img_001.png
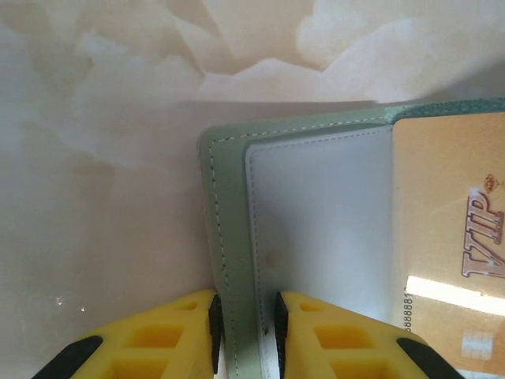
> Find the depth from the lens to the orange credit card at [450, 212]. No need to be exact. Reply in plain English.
The range from the camera to the orange credit card at [450, 212] is 96 mm.
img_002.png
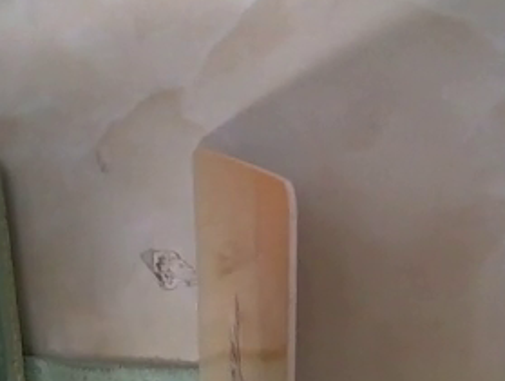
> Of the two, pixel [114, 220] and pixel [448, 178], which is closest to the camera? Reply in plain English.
Of pixel [114, 220] and pixel [448, 178], the shallower in depth is pixel [448, 178].
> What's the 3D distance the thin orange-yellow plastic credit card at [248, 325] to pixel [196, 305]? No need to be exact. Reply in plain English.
The vector from the thin orange-yellow plastic credit card at [248, 325] to pixel [196, 305] has a length of 22 mm.
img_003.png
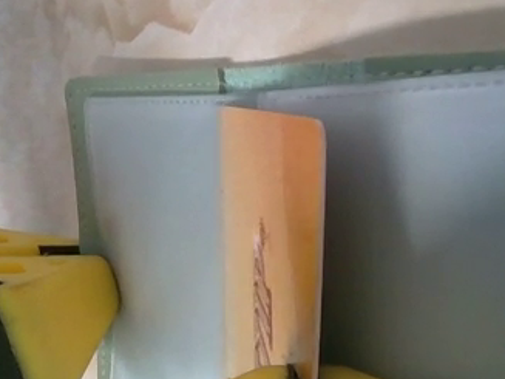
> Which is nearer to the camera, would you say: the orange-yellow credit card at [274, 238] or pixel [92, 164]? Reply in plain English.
Of the two, the orange-yellow credit card at [274, 238] and pixel [92, 164], the one nearest the camera is the orange-yellow credit card at [274, 238].
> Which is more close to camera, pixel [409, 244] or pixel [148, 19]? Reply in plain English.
Between pixel [409, 244] and pixel [148, 19], the one more in the foreground is pixel [409, 244].
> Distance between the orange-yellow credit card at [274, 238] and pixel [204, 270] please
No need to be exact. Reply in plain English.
The Euclidean distance from the orange-yellow credit card at [274, 238] to pixel [204, 270] measures 37 mm.
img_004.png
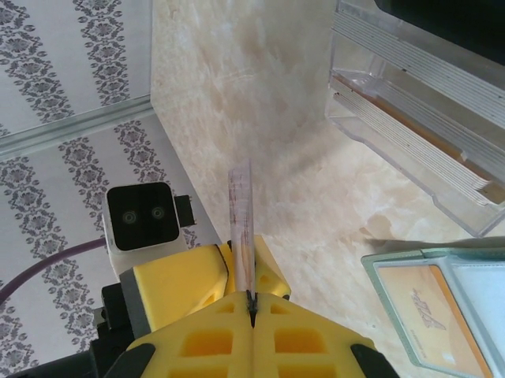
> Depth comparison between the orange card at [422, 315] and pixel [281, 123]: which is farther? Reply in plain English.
From the camera's viewpoint, the farther of the orange card at [422, 315] and pixel [281, 123] is pixel [281, 123].
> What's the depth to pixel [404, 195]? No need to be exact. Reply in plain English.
The camera is separated from pixel [404, 195] by 219 mm.
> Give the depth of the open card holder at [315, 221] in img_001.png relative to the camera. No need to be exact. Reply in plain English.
The distance from the camera to the open card holder at [315, 221] in img_001.png is 96 mm.
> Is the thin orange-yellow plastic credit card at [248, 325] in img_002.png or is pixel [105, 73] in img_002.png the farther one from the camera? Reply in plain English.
Of the thin orange-yellow plastic credit card at [248, 325] in img_002.png and pixel [105, 73] in img_002.png, the more remote from the camera is pixel [105, 73] in img_002.png.
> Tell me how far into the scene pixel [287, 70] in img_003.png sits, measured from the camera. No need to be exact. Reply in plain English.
The depth of pixel [287, 70] in img_003.png is 113 mm.
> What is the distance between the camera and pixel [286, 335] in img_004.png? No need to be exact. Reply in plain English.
Pixel [286, 335] in img_004.png is at a depth of 70 mm.
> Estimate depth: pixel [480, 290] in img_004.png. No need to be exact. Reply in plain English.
From where the picture was taken, pixel [480, 290] in img_004.png is about 185 mm away.
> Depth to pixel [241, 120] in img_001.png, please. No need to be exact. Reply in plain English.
The z-distance from the camera to pixel [241, 120] in img_001.png is 86 mm.
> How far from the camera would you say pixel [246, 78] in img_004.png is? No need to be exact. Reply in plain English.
The distance between the lens and pixel [246, 78] in img_004.png is 336 mm.
